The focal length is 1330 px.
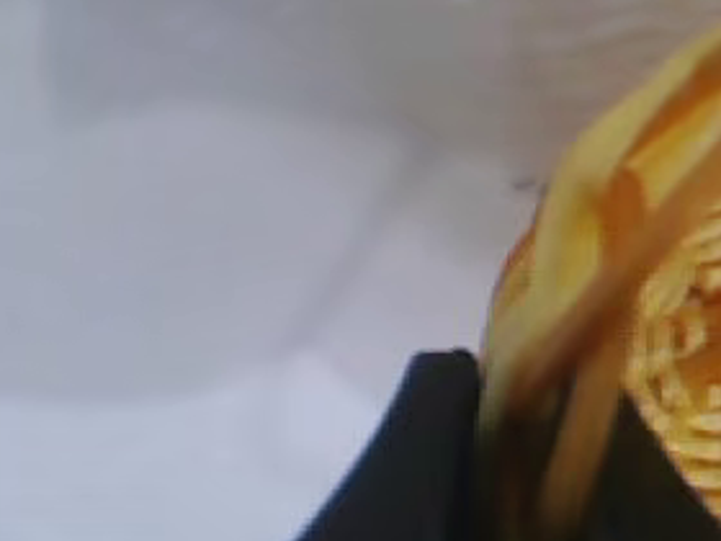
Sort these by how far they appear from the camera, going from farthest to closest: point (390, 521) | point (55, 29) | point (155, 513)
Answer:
point (155, 513)
point (55, 29)
point (390, 521)

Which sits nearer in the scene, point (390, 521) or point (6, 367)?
point (390, 521)

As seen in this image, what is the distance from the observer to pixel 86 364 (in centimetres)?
19.8

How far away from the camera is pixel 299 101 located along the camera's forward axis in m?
0.186

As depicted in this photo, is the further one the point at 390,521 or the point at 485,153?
the point at 485,153

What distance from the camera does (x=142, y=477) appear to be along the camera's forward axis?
0.207 meters

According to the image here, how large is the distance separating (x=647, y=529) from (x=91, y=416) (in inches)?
4.95

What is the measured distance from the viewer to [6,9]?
17.5 centimetres

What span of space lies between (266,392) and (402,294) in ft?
0.082

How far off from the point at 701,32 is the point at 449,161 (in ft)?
0.138

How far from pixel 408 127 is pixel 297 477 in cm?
5.9

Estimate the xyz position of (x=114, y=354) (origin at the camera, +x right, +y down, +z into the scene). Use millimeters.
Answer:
(-35, 12, 198)

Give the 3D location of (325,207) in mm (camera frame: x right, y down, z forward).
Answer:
(-5, -9, 193)

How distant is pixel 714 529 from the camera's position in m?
0.090

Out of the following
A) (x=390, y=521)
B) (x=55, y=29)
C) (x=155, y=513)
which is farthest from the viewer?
(x=155, y=513)

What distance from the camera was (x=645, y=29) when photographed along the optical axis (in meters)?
0.190

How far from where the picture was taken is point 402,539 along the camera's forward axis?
0.090 m

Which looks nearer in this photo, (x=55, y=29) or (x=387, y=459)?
(x=387, y=459)

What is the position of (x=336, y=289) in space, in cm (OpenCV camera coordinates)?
(-0.3, 0.3, 19.9)

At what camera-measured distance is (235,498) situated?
0.694 feet

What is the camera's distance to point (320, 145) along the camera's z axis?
189 mm

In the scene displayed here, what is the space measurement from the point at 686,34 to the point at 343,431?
0.080 meters

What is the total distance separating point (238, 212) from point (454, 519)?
0.104 metres
